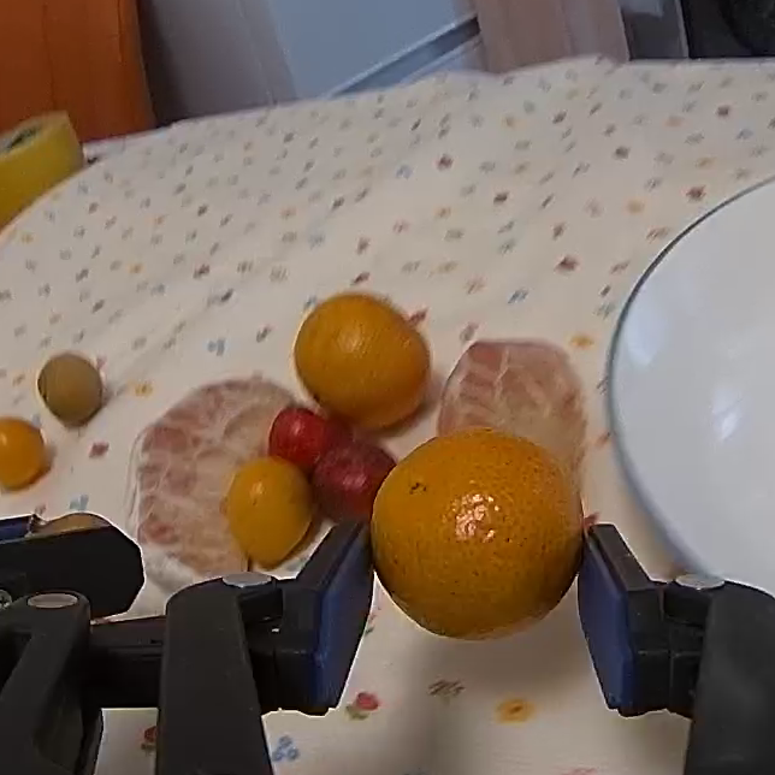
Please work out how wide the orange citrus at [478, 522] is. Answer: 3.3 centimeters
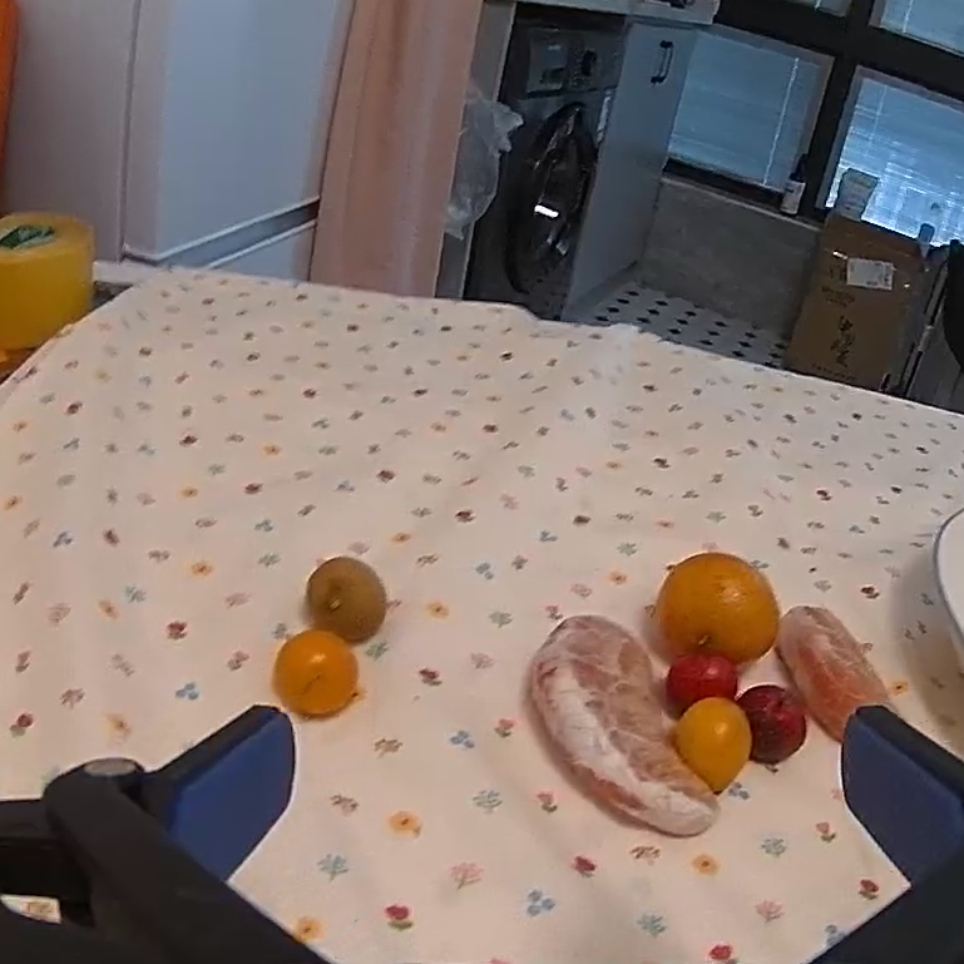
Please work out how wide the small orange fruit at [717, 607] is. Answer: 4.2 centimeters
